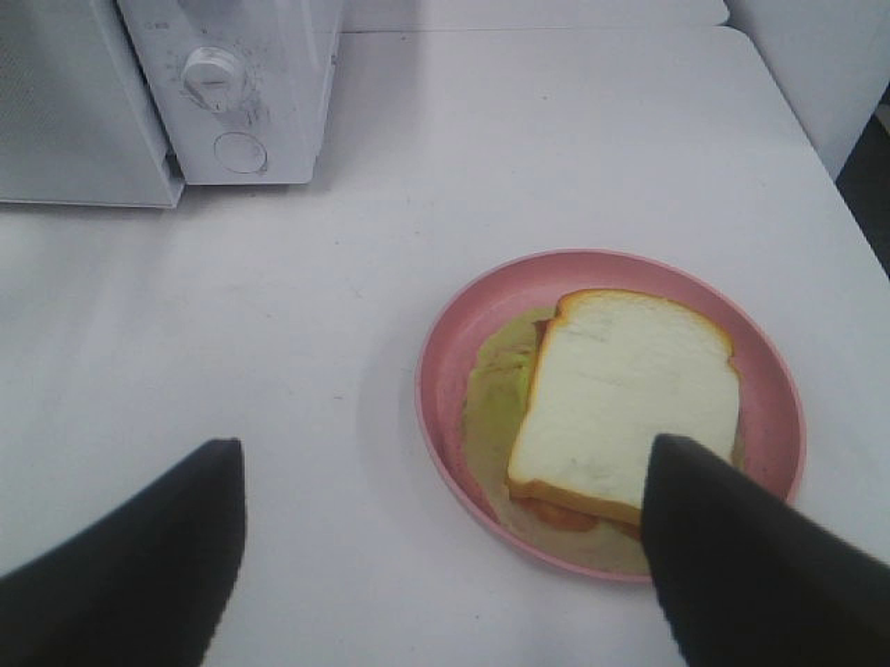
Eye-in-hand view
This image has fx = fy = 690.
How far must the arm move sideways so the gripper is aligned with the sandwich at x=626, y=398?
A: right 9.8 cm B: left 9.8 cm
A
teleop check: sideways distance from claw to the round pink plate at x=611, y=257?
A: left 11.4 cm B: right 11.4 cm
B
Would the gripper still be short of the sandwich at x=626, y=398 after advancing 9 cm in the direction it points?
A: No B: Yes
B
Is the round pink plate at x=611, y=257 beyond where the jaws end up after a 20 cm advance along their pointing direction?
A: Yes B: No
A
